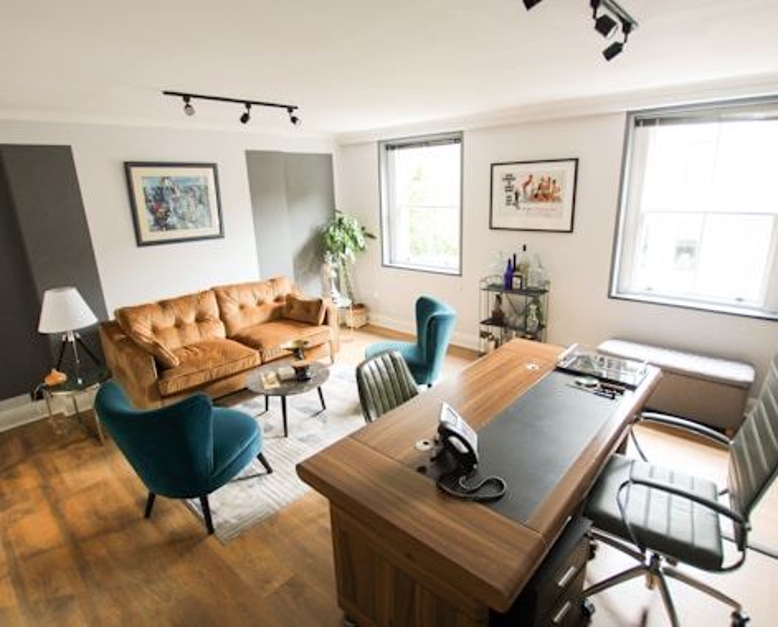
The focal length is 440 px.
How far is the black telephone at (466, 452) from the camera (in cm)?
149.0
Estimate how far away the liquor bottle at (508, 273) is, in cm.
433.8
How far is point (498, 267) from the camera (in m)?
4.58
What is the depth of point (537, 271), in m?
4.28
